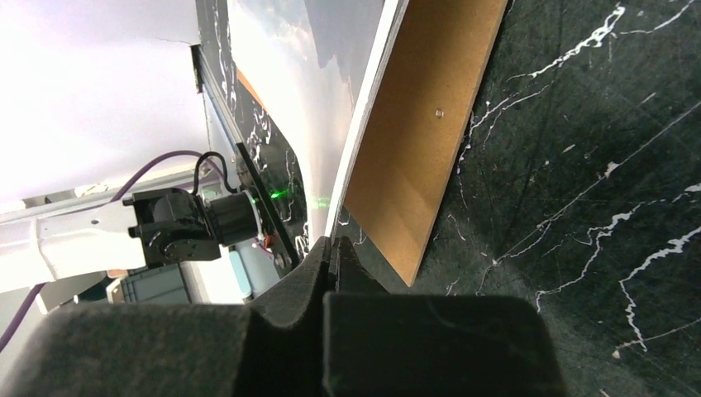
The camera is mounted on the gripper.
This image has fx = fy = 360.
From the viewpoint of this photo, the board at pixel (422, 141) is 6.1 in away.
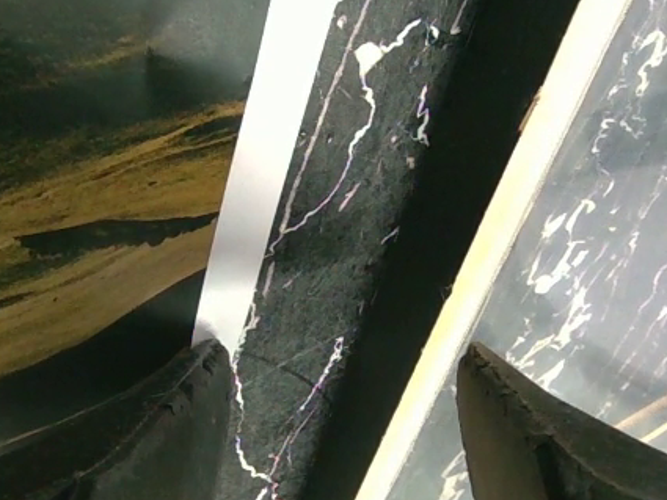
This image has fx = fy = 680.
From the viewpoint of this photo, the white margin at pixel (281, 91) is 4.5 in away.
